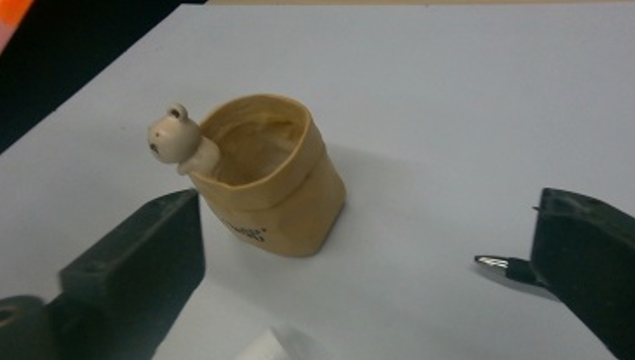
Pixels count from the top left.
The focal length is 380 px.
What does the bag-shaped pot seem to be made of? Ceramic or resin.
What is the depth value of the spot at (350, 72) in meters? Close to 0.339m.
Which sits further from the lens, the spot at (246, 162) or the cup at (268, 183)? The farther one is the spot at (246, 162).
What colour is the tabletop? White or pale grey.
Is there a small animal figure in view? Yes, a small bear.
